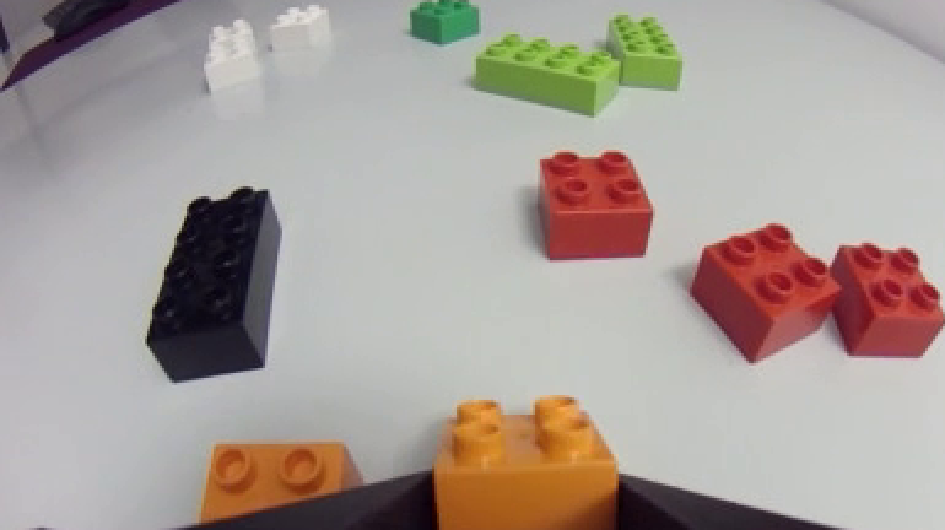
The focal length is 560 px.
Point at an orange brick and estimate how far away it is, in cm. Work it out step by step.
Location: (526, 464)
Edge pixels: (435, 484), (616, 477)
Size in pixels = √((616 − 435)² + (484 − 477)²) = 181 px
Physical size ≈ 3.1 cm
Distance = focal length × physical size / size in pixels = 560 × 3.1 / 181 = 9.6 cm
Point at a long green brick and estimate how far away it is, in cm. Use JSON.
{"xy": [644, 50], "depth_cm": 25.5}
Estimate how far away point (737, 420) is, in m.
0.138
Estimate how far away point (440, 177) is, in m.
0.206
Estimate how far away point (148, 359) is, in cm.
14.5
